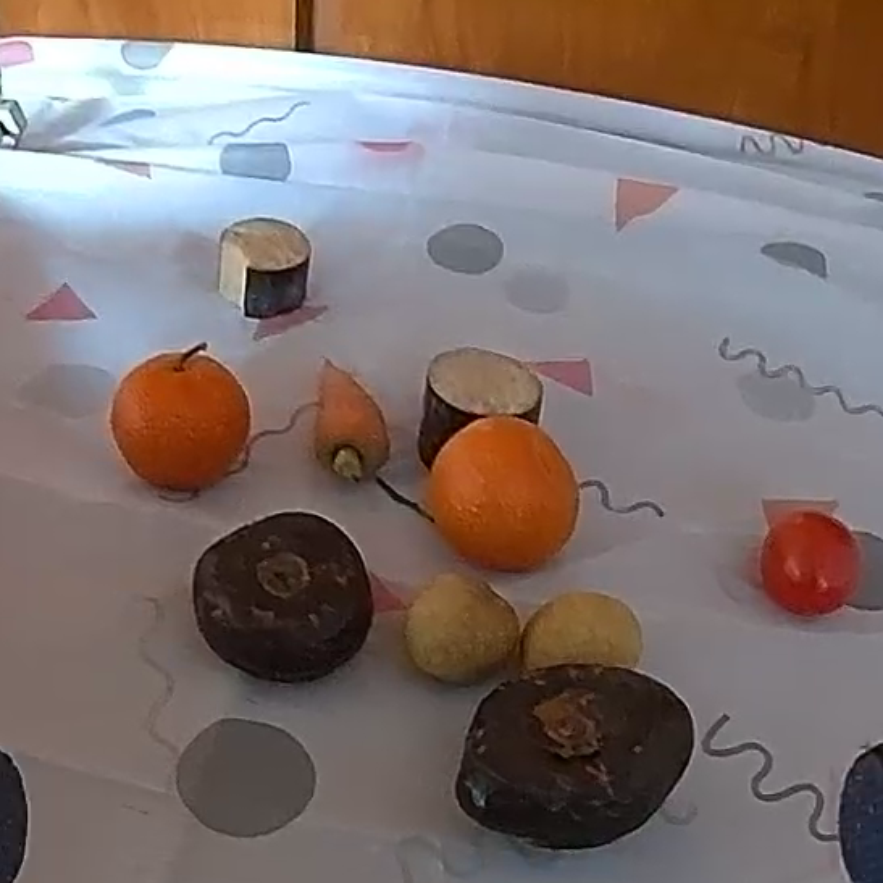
Question: How distant is the dark brown fruit seen at (x=276, y=590) from the small red tomato seen at (x=806, y=567)?
Answer: 140 mm

Question: Confirm or deny: the dark brown fruit seen at (x=276, y=590) is wider than 100 mm.
Answer: no

Question: In this picture, how far from the camera is the small red tomato?
Answer: 255 mm

